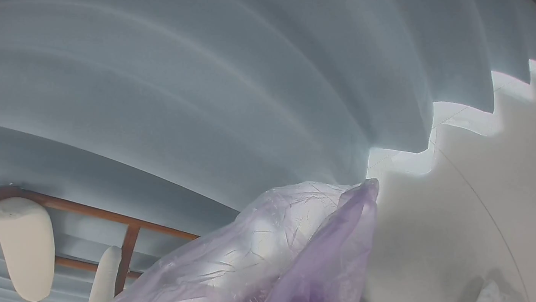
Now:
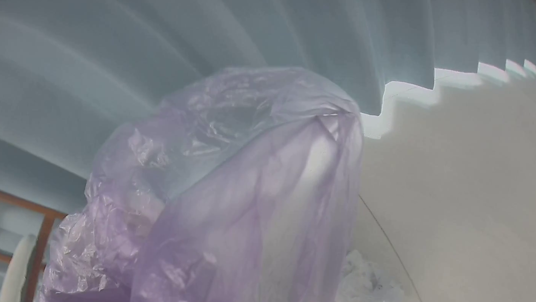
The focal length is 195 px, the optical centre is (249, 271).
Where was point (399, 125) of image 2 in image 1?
[514, 128]
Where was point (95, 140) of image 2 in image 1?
[187, 140]
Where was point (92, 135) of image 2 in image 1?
[182, 135]
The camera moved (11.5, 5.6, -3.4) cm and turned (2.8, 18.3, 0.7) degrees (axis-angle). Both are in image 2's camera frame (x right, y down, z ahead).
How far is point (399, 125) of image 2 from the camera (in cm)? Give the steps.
Match in image 1: (514, 128)
Lens distortion: too large to triangulate
Depth by eye ≈ 31.4 cm
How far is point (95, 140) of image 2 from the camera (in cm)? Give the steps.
Match in image 1: (187, 140)
Lens distortion: too large to triangulate
Depth by eye ≈ 28.9 cm
